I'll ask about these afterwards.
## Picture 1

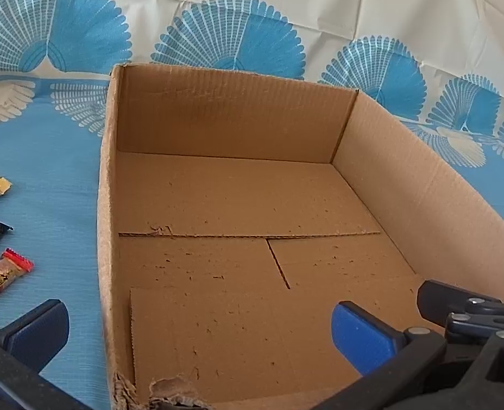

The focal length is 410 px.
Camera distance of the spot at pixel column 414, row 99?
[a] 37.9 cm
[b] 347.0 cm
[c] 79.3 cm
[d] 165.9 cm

c

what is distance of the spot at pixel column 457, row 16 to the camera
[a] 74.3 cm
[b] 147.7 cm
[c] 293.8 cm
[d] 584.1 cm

a

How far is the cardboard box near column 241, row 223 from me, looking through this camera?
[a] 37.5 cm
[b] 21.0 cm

a

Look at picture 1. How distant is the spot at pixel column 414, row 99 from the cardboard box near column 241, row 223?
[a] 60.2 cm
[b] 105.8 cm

a

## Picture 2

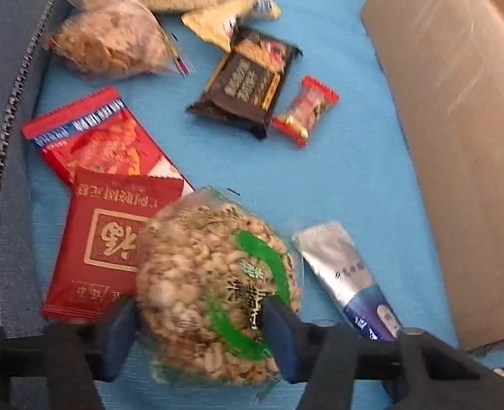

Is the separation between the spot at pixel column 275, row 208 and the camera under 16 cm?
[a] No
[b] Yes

a

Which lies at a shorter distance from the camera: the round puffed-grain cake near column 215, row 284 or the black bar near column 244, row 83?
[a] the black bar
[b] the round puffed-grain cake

b

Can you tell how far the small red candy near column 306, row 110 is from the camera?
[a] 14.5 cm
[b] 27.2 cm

b

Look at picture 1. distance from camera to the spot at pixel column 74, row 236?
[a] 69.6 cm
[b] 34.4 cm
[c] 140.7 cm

b

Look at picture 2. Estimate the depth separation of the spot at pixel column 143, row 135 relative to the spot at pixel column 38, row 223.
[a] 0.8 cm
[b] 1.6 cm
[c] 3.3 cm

c

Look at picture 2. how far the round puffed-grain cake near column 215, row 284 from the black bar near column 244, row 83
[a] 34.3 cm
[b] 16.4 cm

b

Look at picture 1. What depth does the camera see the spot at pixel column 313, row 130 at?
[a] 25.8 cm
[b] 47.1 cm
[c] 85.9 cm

b

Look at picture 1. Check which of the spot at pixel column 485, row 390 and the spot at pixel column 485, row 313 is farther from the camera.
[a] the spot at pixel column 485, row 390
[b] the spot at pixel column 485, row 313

b

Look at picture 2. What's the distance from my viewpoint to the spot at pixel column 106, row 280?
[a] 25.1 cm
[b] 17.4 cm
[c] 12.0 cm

b

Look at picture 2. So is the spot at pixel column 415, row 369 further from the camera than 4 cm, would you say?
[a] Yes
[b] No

a

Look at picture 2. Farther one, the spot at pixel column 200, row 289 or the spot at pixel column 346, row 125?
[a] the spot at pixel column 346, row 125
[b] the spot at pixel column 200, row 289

a

